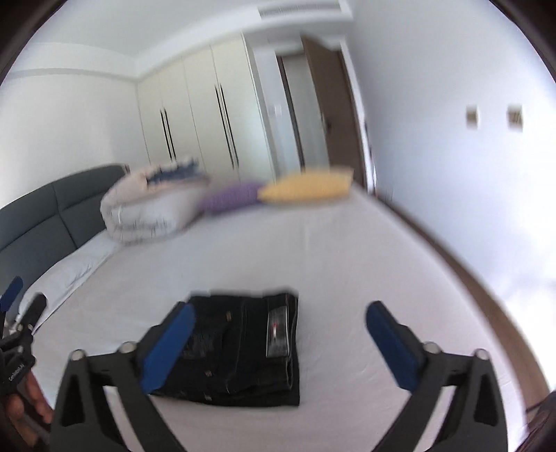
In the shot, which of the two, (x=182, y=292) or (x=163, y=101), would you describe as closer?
(x=182, y=292)

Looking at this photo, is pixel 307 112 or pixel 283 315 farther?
pixel 307 112

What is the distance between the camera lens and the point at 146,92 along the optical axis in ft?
6.655

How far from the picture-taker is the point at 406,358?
0.070 metres

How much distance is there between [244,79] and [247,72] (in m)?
0.114

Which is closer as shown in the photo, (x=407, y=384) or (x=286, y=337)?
(x=407, y=384)

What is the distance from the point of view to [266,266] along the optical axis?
0.592m

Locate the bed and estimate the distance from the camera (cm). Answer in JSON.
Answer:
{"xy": [348, 250], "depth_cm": 55.8}

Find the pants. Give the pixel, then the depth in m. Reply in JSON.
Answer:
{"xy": [243, 348], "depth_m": 0.308}

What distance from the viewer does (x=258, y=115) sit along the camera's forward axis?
2.346 metres

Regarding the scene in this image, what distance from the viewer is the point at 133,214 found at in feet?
3.456

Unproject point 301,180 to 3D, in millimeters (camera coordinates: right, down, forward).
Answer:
(110, -303, 1059)

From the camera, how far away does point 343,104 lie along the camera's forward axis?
2.335 metres

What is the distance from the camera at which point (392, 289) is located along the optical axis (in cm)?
38.2

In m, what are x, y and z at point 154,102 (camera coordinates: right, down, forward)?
(-1.709, -1.869, 2.111)

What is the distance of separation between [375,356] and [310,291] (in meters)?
0.213

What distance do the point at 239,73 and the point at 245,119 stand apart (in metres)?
0.662

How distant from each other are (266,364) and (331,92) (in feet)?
9.730

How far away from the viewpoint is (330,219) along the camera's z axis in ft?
2.569
